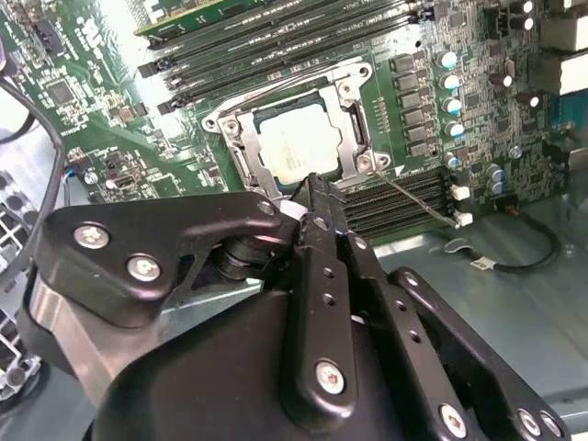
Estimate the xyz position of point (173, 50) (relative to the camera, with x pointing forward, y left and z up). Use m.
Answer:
(0.194, 0.064, 0.090)

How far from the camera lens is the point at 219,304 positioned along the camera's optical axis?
0.884ft

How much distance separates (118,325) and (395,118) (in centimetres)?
19.5

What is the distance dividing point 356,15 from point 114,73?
0.14m

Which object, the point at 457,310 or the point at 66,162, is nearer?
the point at 457,310

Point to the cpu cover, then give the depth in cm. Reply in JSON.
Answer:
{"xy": [351, 120], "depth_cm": 21.3}

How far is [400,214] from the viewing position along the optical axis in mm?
248

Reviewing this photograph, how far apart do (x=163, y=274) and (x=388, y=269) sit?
200mm

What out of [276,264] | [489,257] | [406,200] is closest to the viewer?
[276,264]

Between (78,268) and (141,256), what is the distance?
1.1cm

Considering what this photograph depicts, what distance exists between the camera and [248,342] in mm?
70

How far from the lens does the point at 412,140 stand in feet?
0.72

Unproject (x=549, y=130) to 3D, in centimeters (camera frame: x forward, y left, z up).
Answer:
(22.3, -15.9, 5.4)

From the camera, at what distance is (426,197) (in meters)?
0.24

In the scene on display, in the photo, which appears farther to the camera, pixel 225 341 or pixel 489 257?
pixel 489 257

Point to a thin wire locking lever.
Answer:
[416, 199]

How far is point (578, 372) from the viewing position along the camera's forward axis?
0.15 m

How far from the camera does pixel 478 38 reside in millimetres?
197

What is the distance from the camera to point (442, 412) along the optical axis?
6.6 centimetres
